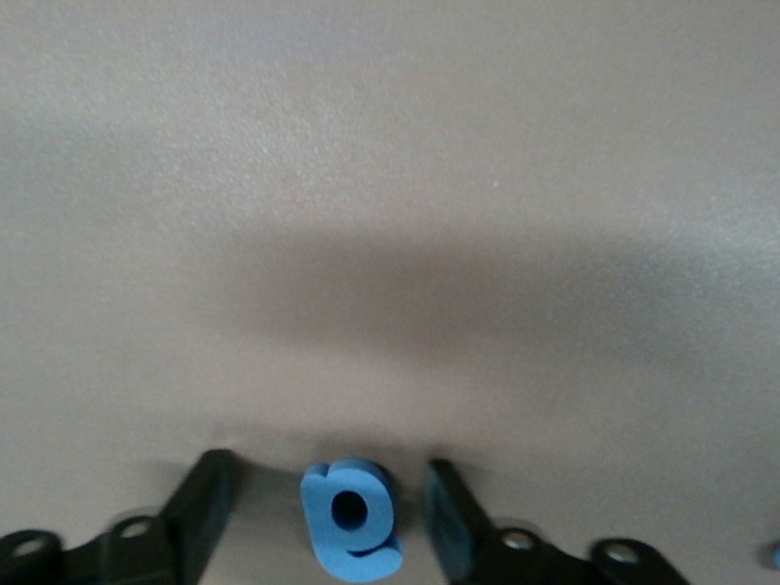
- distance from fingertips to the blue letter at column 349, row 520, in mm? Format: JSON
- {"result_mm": 17}
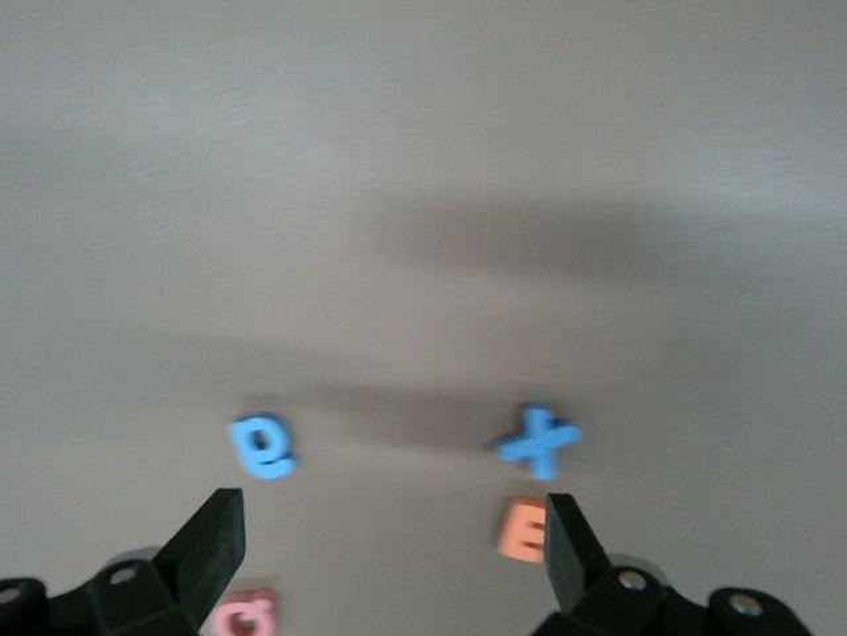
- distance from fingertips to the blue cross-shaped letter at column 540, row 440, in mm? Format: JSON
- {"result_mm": 104}
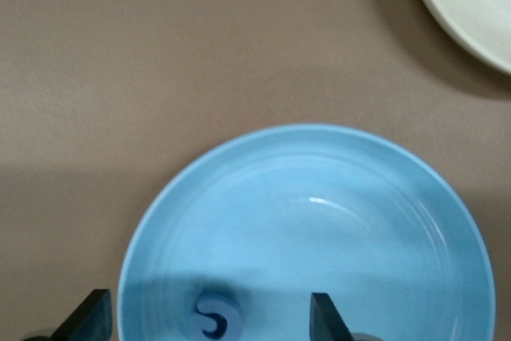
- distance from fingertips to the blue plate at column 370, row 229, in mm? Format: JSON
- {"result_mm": 100}
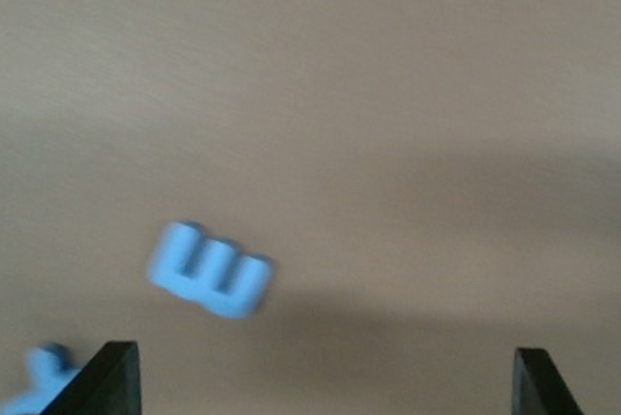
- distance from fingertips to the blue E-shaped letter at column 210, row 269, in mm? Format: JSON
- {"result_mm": 78}
